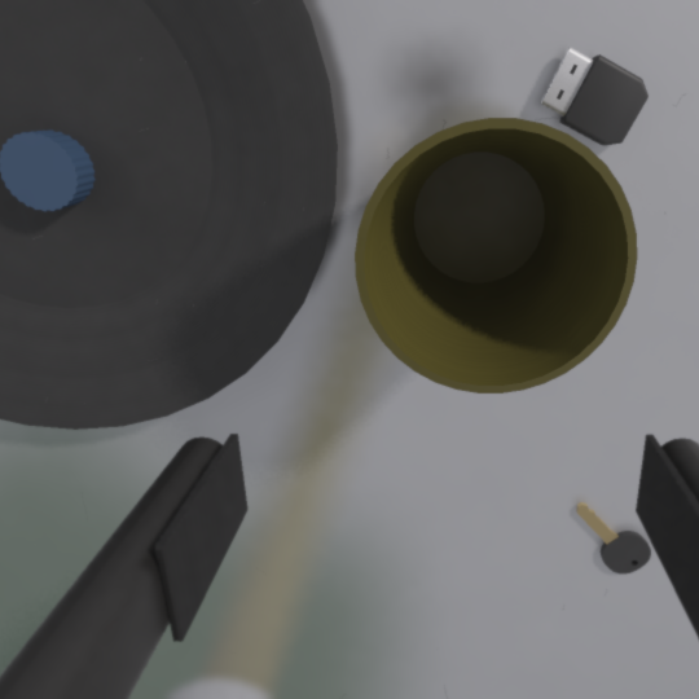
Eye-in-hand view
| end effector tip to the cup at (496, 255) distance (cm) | 16 |
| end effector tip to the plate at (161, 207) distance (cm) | 20 |
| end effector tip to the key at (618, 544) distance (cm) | 24 |
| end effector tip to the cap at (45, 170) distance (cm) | 22 |
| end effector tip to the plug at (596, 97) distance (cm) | 18 |
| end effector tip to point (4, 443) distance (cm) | 29 |
